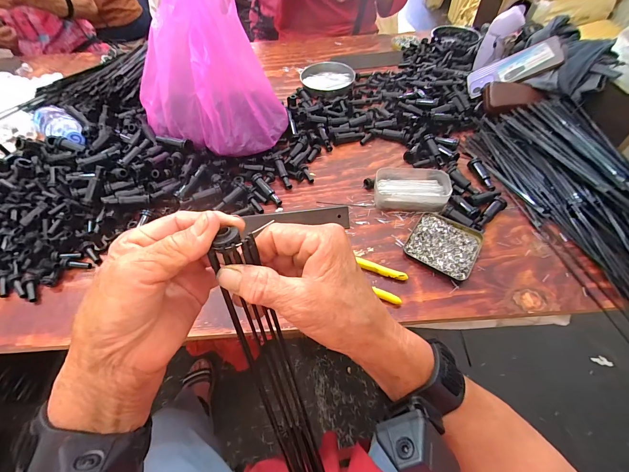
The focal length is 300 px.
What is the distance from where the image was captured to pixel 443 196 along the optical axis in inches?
18.83

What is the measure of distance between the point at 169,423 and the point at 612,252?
74.4 centimetres

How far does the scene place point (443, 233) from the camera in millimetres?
461

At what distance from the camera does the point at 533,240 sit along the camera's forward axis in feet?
1.477

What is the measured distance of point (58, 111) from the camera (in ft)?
1.965

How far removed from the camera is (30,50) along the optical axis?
1050 mm

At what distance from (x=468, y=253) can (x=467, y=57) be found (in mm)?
579

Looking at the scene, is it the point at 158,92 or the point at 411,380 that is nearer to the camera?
the point at 411,380

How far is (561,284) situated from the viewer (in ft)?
1.346

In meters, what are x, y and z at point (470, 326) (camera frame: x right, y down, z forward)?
(0.232, 0.134, 0.450)

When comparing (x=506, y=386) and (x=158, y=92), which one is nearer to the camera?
(x=158, y=92)

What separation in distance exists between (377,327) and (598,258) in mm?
418

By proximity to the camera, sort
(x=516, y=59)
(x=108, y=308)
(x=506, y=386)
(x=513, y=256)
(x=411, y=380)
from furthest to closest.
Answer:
(x=506, y=386) > (x=516, y=59) > (x=513, y=256) > (x=411, y=380) > (x=108, y=308)

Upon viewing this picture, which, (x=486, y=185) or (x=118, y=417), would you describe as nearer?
(x=118, y=417)

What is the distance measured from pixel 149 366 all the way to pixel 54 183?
48.2 cm

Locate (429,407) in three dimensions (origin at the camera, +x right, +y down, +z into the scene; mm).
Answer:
(82, 122, 215)

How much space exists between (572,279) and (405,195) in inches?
9.89

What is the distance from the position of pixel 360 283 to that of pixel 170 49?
0.467m

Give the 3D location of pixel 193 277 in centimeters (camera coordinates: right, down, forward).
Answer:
(-9.6, 3.3, 23.9)

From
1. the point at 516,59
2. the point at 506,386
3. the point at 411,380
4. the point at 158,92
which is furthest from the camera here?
the point at 506,386

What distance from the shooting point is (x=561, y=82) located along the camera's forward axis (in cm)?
55.0

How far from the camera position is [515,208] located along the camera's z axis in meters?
0.490

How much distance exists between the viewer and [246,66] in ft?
1.578
